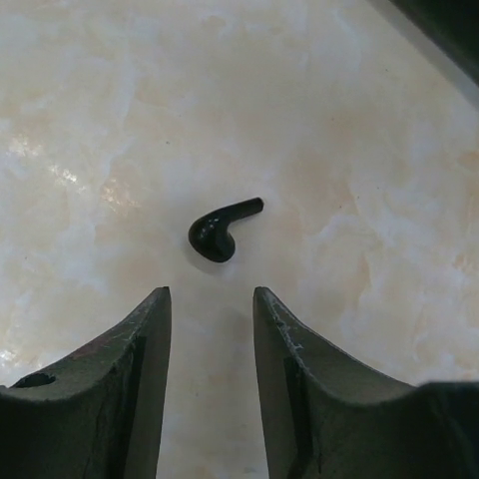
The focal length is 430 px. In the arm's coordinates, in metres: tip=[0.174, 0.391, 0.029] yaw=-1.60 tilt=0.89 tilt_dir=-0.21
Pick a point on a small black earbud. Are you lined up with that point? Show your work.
Small black earbud: at (210, 239)
Going straight down, the gripper lands at: (203, 296)
Gap right in the picture ~ 0.000 m
Gap up in the picture ~ 0.021 m
Picture right, in the arm's axes = (cos(yaw), sin(yaw)) = (cos(-1.60), sin(-1.60)) = (-0.029, -1.000)
Picture up, in the arm's axes = (-sin(yaw), cos(yaw)) = (1.000, -0.029)
Move = gap right * picture right + gap up * picture up = 0.000 * (-0.029, -1.000) + 0.021 * (1.000, -0.029) = (0.021, -0.001) m
Target = tip + move = (0.174, 0.391) + (0.021, -0.001) = (0.195, 0.390) m
Length of the move = sqrt(0.021**2 + (-0.001)**2) = 0.021 m
Lined up (within 0.02 m)? 0.021 >= 0.02, so no
